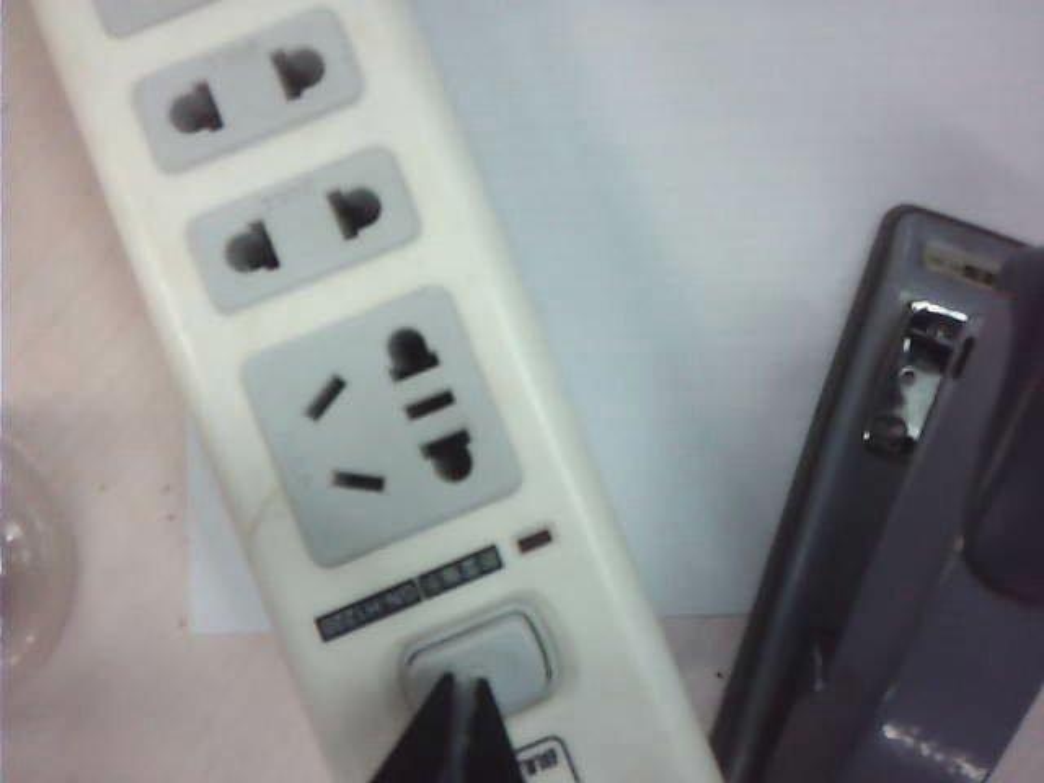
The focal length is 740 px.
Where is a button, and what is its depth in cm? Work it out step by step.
Position in the image: (501, 648)
Opposite edges: (410, 698), (549, 647)
Apparent span = sqrt((549 - 410)^2 + (698 - 647)^2) = 148 px
Real span ≈ 2.2 cm
Depth = focal length * real span / apparent span = 740 * 2.2 / 148 = 11.0 cm
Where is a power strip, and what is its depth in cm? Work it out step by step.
Position in the image: (317, 252)
Opposite edges: (211, 455), (536, 328)
Apparent span = sqrt((536 - 211)^2 + (455 - 328)^2) = 349 px
Real span ≈ 5.3 cm
Depth = focal length * real span / apparent span = 740 * 5.3 / 349 = 11.2 cm
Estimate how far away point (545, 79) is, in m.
0.149
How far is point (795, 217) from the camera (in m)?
0.149
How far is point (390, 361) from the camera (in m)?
0.112
